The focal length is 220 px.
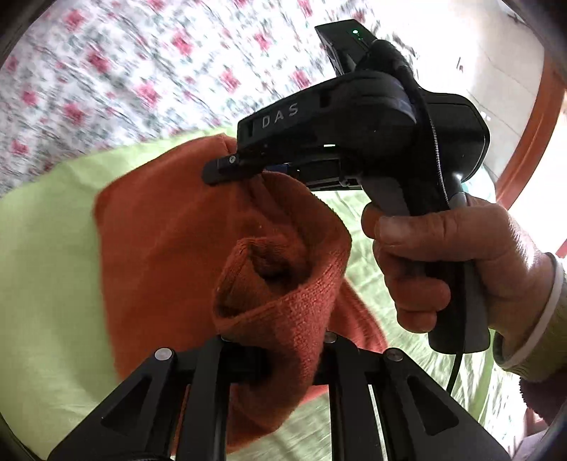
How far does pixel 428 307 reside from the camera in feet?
0.270

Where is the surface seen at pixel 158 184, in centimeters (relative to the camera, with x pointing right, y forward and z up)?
(-9.4, 15.0, 4.1)

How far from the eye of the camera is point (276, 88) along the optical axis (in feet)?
1.121

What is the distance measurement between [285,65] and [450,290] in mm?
424

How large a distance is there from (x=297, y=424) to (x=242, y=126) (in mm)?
226

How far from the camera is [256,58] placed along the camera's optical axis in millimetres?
288

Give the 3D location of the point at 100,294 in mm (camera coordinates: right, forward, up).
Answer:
(-207, 184, -66)

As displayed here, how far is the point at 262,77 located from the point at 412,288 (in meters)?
0.398

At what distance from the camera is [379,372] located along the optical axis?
61mm

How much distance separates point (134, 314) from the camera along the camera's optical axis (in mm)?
119

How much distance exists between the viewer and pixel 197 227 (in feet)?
0.439

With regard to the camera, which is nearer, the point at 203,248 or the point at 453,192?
the point at 453,192

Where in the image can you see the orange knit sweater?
(163,248)

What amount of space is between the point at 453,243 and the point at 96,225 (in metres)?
0.324

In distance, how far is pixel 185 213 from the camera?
0.447ft

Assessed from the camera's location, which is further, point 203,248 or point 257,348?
point 203,248

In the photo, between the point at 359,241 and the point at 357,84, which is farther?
the point at 359,241

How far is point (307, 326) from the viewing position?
0.069 meters
